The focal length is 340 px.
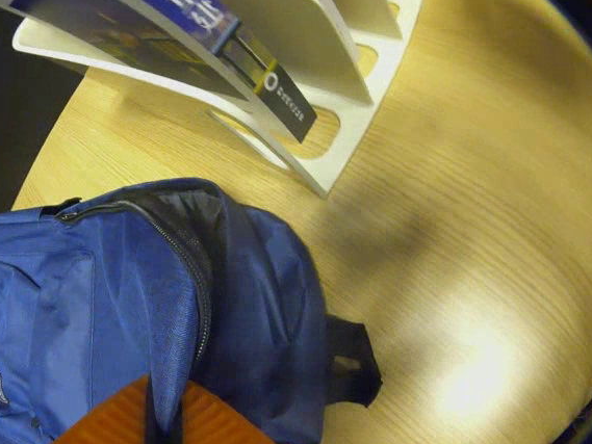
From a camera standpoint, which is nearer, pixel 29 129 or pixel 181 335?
pixel 181 335

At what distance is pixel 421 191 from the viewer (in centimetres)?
22.1

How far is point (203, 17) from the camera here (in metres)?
0.13

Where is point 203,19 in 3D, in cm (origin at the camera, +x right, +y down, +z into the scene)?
(-3.2, -11.4, 13.3)

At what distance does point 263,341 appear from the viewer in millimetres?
167

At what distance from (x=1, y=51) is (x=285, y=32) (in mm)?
416

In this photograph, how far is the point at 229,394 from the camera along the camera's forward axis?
143 mm

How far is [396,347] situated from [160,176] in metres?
0.28

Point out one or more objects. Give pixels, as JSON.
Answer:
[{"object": "white rack", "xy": [361, 19]}, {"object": "bag", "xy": [111, 310]}, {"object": "table", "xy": [486, 279]}]

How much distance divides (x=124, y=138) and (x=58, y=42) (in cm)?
17.3

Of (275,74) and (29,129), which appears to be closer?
(275,74)

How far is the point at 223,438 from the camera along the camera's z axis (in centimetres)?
8.4

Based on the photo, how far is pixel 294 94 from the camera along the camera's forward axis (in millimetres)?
223

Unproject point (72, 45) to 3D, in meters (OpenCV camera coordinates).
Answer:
(-0.169, -0.184, 0.203)

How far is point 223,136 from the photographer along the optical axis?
9.72 inches

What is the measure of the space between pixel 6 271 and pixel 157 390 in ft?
0.92

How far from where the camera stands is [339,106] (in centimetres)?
25.2
